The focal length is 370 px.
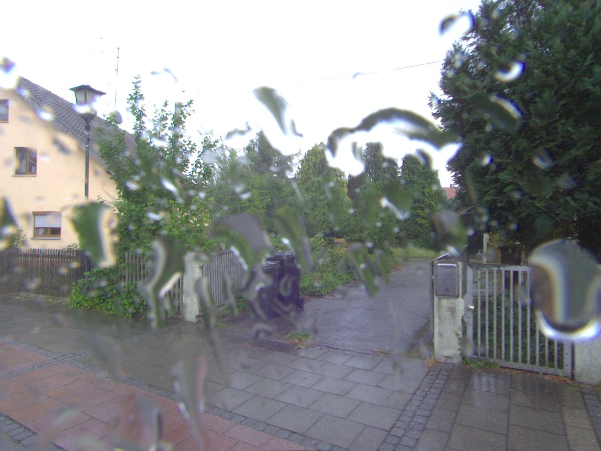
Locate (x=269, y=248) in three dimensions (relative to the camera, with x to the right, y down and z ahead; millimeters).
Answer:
(-831, 598, 9826)

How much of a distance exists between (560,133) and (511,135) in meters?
0.43

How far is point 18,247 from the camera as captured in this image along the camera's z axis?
398 inches

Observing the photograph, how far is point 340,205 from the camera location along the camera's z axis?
21.1 meters

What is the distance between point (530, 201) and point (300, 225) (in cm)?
1046

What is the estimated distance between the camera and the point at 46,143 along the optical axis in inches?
618

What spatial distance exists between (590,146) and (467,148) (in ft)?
4.22

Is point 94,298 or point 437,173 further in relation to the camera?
point 437,173

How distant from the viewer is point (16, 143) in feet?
52.1

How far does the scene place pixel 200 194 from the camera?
7.67 m

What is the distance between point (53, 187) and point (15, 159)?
2169 mm

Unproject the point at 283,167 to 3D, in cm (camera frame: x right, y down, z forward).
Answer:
(-191, -646, 4268)

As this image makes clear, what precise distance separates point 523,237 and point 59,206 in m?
16.9

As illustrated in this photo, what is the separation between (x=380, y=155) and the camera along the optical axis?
39.8m

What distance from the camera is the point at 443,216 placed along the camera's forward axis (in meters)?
28.7

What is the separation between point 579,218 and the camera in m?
4.02

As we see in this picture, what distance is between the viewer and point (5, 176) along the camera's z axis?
15.9 meters

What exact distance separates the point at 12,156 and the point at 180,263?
14.6 m

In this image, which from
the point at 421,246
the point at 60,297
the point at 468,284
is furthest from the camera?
the point at 421,246

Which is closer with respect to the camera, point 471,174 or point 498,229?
point 471,174

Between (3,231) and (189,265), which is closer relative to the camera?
(189,265)

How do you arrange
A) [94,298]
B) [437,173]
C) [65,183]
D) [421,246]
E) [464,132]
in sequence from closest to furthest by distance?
[464,132]
[94,298]
[65,183]
[421,246]
[437,173]

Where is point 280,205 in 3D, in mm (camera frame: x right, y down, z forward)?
(-758, -697, 13548)
